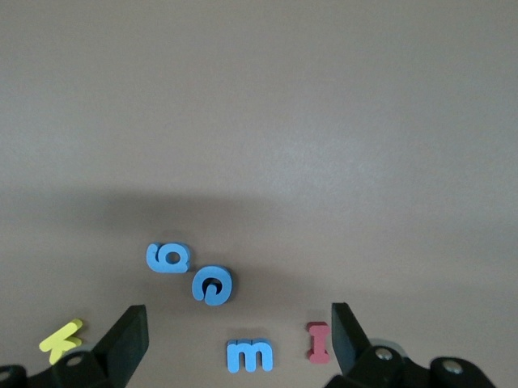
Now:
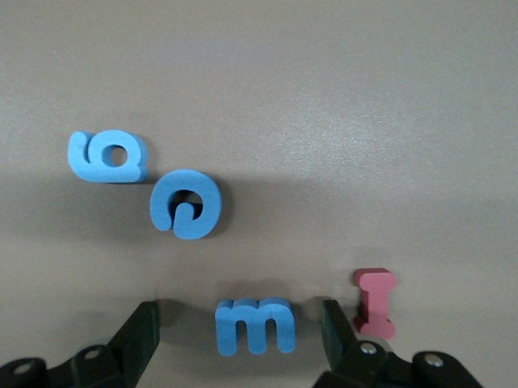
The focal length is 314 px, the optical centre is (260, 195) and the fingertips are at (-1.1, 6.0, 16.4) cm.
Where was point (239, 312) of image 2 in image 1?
[241, 347]
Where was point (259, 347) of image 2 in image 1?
[251, 368]
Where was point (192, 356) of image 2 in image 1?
[212, 373]
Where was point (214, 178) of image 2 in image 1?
[228, 270]
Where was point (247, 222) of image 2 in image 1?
[246, 295]
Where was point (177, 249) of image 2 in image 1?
[206, 311]
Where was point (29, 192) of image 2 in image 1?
[123, 278]
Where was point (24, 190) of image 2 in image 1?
[120, 277]
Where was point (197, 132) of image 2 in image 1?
[219, 244]
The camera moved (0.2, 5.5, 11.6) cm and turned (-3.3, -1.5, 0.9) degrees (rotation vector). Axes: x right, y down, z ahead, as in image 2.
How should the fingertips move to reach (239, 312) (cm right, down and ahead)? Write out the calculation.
In image 1: (241, 347)
Lens distortion: small, but the shift is too small to rely on once the turn is undone
Estimated depth ≈ 14.2 cm
Right of the camera = (x - centre x) × depth / focal length = (239 - 260) × 14.2 / 314 = -0.9 cm
Down from the camera = (y - centre y) × depth / focal length = (312 - 195) × 14.2 / 314 = 5.3 cm
From the fingertips = (right, down, depth) - fingertips = (-0.9, 5.3, 14.2) - (-1.1, 6.0, 16.4) = (0.2, -0.7, -2.2) cm
Is that point where the fingertips would close? yes
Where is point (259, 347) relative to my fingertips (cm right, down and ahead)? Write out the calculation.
In image 1: (251, 368)
Lens distortion: small
Without the rotation = (251, 368) rotated by (3.3, 1.5, -0.9) degrees = (262, 345)
Parallax in x = 262 - 259 = 3 px, too small to triangulate
Estimated depth ≈ 14.4 cm
Right of the camera = (x - centre x) × depth / focal length = (259 - 260) × 14.4 / 314 = 0.0 cm
Down from the camera = (y - centre y) × depth / focal length = (347 - 195) × 14.4 / 314 = 7.0 cm
From the fingertips = (right, down, depth) - fingertips = (0.0, 7.0, 14.4) - (-1.1, 6.0, 16.4) = (1.1, 1.0, -2.0) cm
Is that point where the fingertips would close? yes
